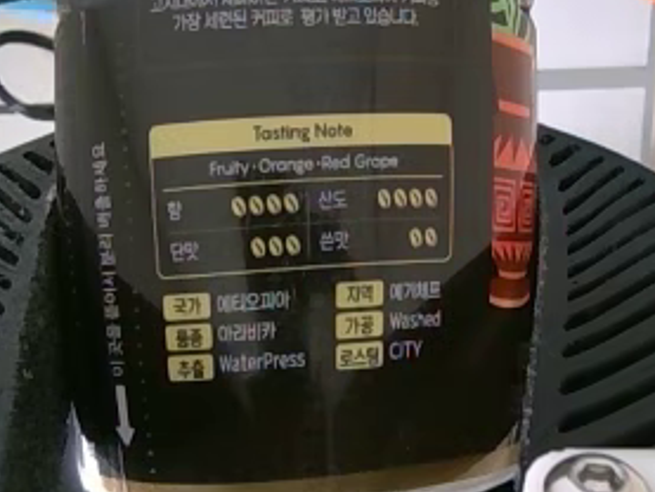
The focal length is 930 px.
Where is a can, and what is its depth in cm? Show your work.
Location: (296, 36)
Edge pixels: (57, 55), (533, 55)
Size in pixels = 533 - 57 = 476 px
Physical size ≈ 5.3 cm
Depth = focal length · physical size / size in pixels = 930 · 5.3 / 476 = 10.4 cm
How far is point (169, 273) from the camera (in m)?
0.094
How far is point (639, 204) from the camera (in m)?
0.103
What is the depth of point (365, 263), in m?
0.095
